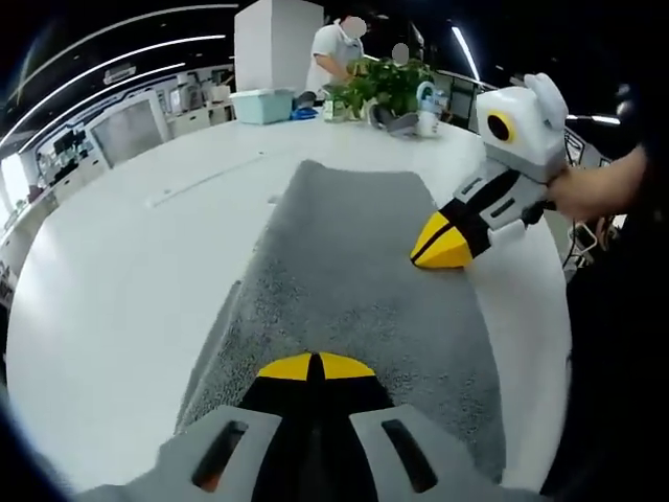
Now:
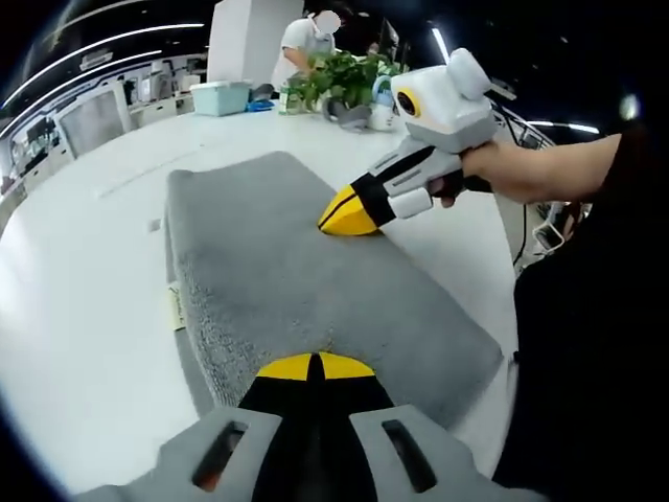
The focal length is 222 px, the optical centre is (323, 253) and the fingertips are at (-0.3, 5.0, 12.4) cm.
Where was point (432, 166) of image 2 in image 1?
[524, 196]
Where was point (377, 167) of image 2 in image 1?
[465, 192]
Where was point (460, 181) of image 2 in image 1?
[541, 206]
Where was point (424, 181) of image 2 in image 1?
[521, 212]
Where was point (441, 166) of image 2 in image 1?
[533, 196]
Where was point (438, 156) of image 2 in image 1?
[527, 184]
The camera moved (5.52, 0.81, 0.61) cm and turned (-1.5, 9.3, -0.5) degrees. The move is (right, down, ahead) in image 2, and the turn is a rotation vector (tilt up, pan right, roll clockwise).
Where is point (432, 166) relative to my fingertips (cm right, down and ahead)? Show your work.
Match in image 1: (524, 196)
Lens distortion: too large to triangulate
Estimated depth ≈ 14.6 cm
Right of the camera ≈ 8.4 cm
Down from the camera ≈ -6.7 cm
From the fingertips = (right, down, depth) − fingertips = (8.4, -6.7, 14.6) − (-0.3, 5.0, 12.4) = (8.7, -11.7, 2.2) cm
Would closing now pinch that exact spot? no
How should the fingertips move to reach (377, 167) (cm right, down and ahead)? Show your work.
Match in image 1: (465, 192)
Lens distortion: too large to triangulate
Estimated depth ≈ 19.2 cm
Right of the camera ≈ 5.1 cm
Down from the camera ≈ -8.0 cm
From the fingertips = (right, down, depth) − fingertips = (5.1, -8.0, 19.2) − (-0.3, 5.0, 12.4) = (5.4, -13.0, 6.8) cm
Would closing now pinch that exact spot? no
